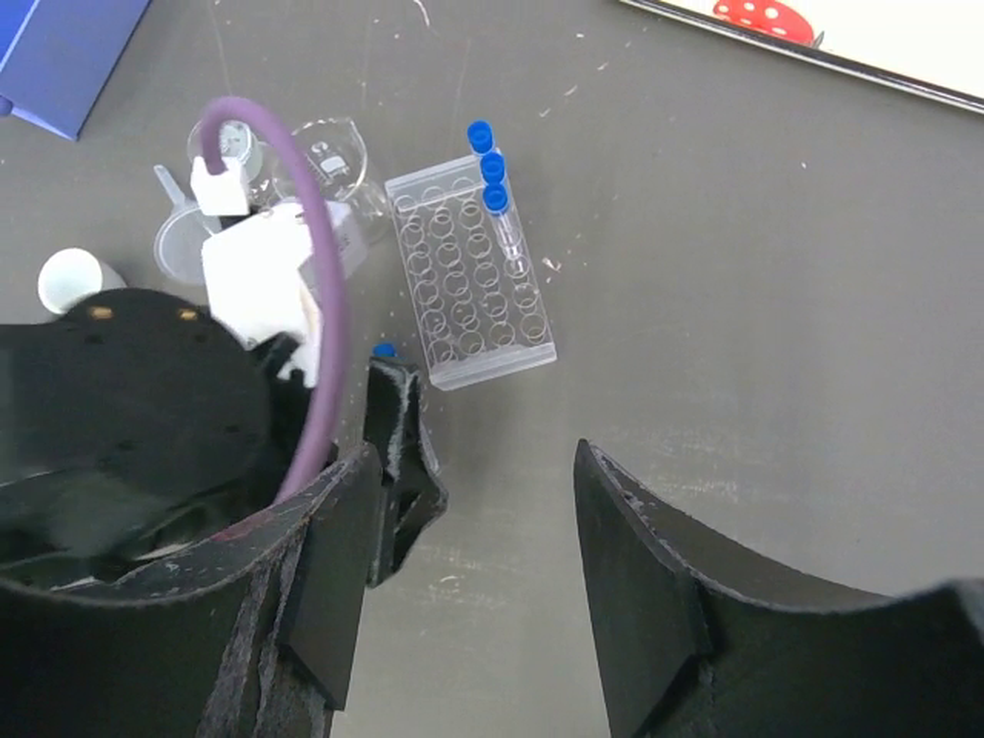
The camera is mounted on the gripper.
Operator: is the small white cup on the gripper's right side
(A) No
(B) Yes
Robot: A
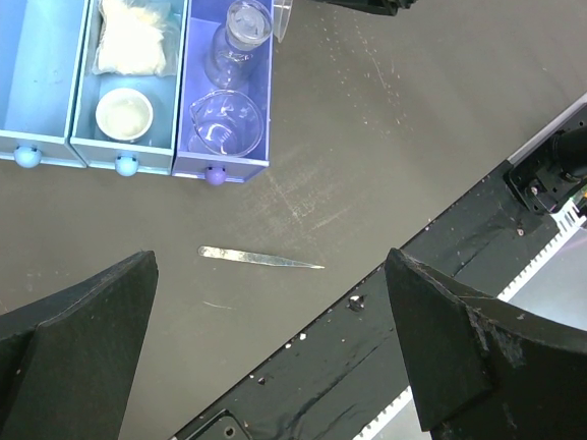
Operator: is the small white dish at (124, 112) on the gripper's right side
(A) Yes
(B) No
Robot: B
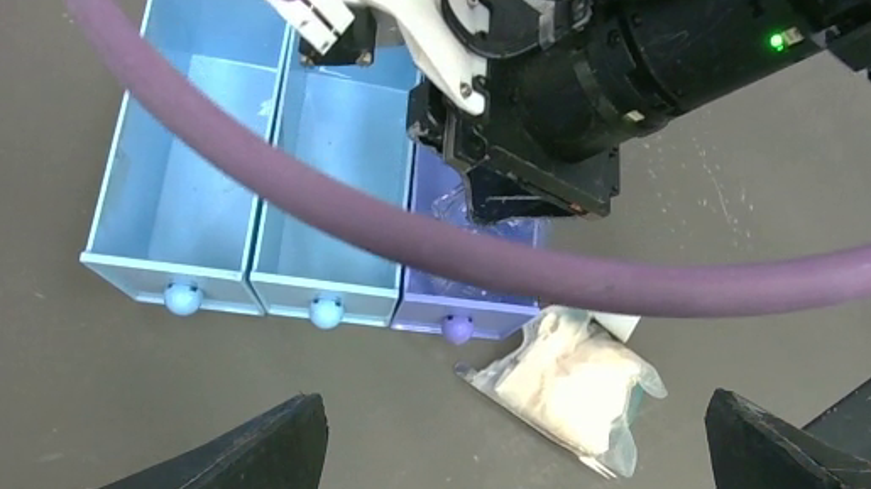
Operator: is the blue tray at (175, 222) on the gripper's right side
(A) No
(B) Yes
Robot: A
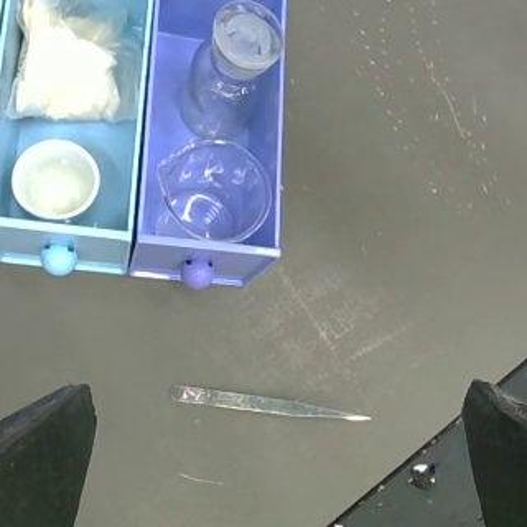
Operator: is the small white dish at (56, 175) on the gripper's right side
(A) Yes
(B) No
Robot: B
